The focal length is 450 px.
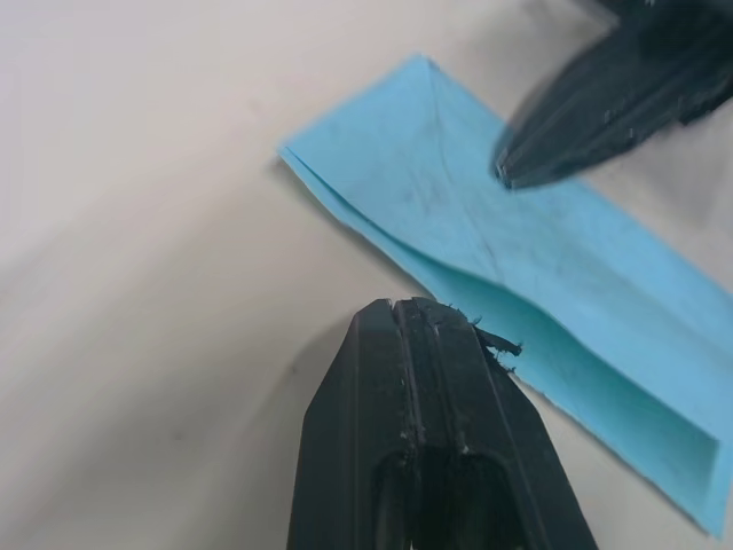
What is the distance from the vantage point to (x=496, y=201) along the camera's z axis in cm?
12.4

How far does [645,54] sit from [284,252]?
0.114m

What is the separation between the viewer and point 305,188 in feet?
0.361

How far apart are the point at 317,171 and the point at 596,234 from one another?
0.273 ft

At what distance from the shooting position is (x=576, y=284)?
0.395ft

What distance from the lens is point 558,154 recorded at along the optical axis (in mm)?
129

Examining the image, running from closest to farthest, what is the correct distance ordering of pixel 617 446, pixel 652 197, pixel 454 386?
1. pixel 454 386
2. pixel 617 446
3. pixel 652 197

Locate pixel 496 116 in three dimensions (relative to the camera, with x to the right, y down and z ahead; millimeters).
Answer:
(40, -48, 137)

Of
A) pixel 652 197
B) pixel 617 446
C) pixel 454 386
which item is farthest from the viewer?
pixel 652 197

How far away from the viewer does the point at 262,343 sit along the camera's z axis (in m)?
0.094

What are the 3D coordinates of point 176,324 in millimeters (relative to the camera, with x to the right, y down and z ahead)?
(-38, 10, 91)

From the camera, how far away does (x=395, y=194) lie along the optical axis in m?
0.115

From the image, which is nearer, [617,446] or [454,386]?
[454,386]

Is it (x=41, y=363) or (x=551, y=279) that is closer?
(x=41, y=363)

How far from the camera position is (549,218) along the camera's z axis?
0.420ft

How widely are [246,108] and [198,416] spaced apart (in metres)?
0.075

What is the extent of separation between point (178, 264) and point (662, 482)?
0.119m

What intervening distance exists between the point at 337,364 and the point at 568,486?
1.41 inches

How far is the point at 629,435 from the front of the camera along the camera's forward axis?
10.4 cm

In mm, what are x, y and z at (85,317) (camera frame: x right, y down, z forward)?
(-55, 9, 88)

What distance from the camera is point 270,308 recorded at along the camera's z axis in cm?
9.7

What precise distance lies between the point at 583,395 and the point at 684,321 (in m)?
0.047
